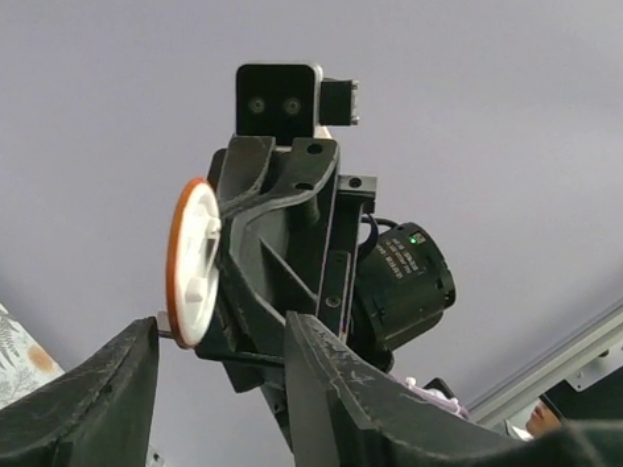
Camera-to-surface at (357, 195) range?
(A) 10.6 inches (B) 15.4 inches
A
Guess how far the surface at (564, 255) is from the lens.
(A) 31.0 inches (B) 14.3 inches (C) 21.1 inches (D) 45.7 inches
A
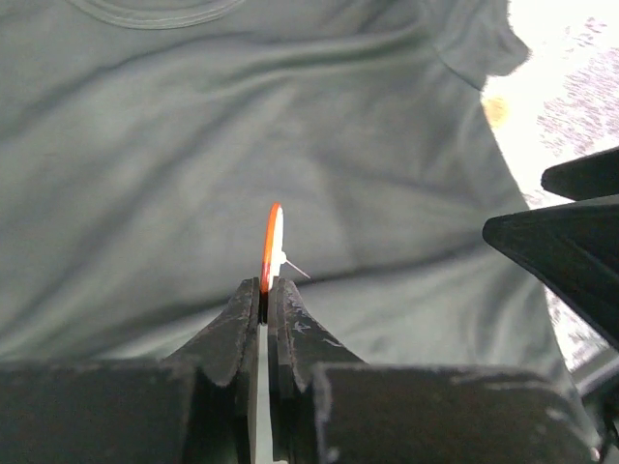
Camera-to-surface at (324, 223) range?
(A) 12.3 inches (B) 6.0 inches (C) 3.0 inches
A
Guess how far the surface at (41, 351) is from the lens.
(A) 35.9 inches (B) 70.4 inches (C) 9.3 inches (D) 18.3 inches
C
